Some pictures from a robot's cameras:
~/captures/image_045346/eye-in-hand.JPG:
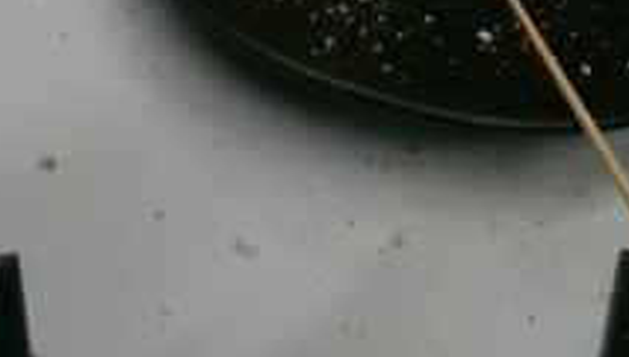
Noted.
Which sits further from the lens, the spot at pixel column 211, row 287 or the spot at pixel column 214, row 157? the spot at pixel column 214, row 157
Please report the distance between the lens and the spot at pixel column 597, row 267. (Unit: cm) approximately 16.7 centimetres
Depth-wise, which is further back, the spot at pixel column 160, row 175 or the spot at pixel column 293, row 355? the spot at pixel column 160, row 175
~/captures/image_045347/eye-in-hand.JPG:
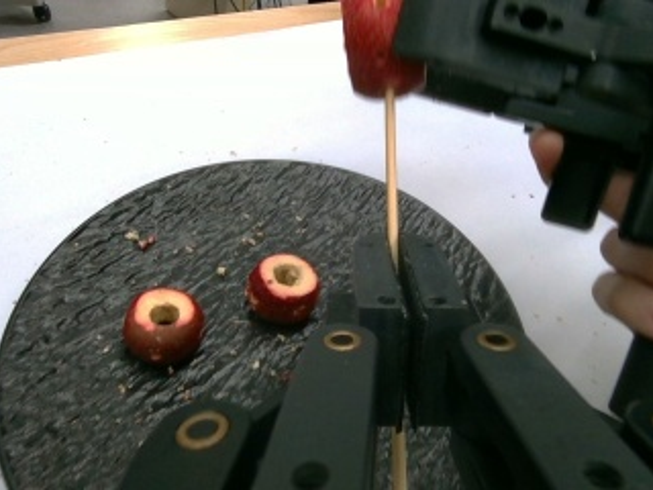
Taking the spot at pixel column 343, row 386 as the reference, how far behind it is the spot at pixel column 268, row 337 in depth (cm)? approximately 13.3 centimetres
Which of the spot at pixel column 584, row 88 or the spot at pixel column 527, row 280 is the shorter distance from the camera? the spot at pixel column 584, row 88
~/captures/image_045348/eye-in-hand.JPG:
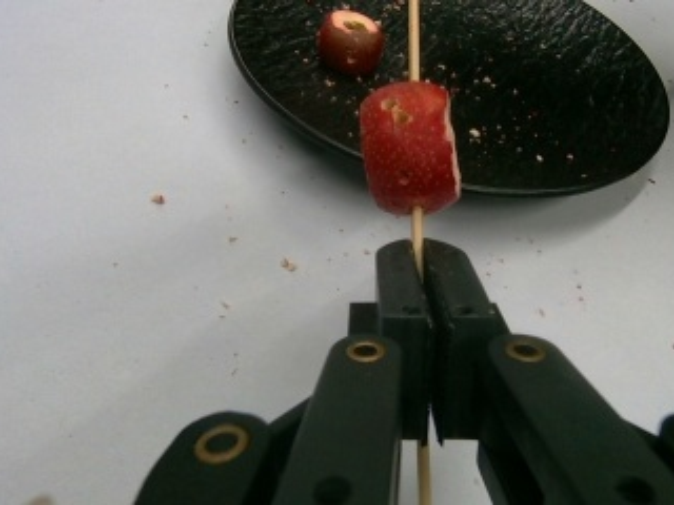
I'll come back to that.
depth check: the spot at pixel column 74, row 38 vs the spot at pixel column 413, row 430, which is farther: the spot at pixel column 74, row 38
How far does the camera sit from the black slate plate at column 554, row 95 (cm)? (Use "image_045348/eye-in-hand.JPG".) approximately 21.8 centimetres
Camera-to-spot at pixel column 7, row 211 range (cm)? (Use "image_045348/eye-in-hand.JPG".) approximately 16.2 centimetres
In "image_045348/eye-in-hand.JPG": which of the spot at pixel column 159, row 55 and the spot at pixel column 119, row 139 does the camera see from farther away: the spot at pixel column 159, row 55
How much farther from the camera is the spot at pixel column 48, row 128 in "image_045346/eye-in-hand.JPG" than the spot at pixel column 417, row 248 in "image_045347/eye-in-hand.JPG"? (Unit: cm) 6.8 centimetres
